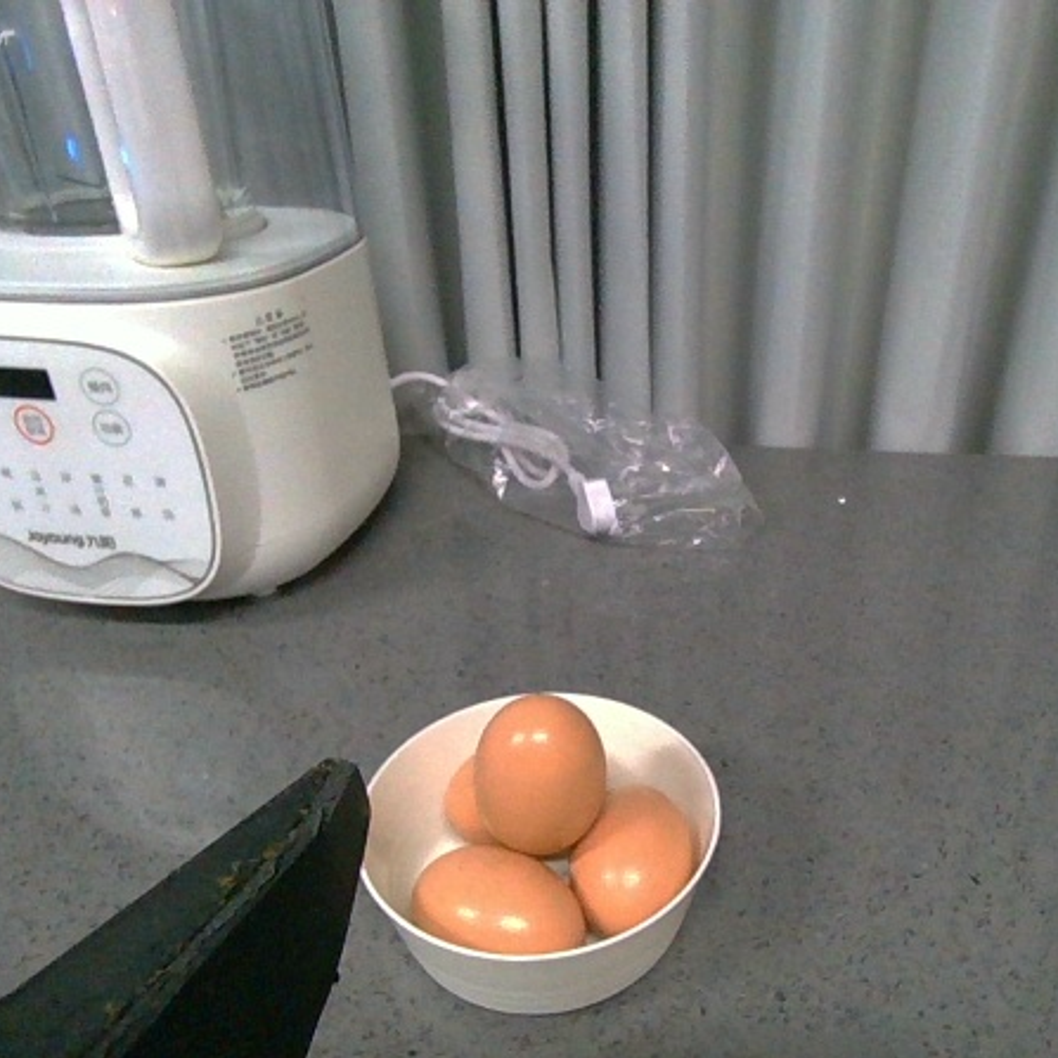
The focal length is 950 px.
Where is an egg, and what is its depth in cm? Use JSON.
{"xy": [540, 772], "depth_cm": 29.7}
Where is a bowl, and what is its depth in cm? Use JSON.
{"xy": [538, 971], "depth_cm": 27.5}
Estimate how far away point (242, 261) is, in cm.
43.7
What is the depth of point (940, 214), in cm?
61.6
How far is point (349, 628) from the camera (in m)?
0.492
